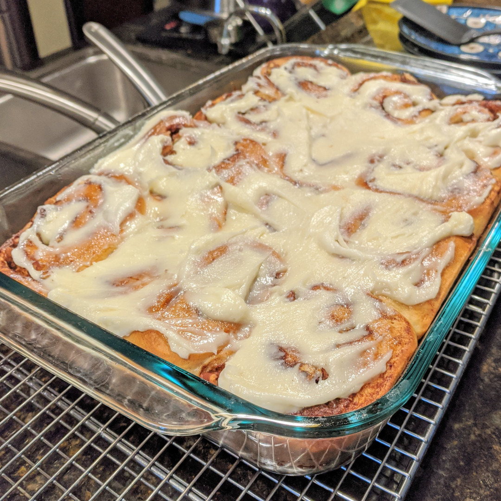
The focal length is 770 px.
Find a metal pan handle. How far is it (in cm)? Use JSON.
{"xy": [125, 62], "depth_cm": 81.4}
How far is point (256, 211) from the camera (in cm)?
65.5
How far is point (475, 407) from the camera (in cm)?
58.9
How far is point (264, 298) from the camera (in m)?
0.594
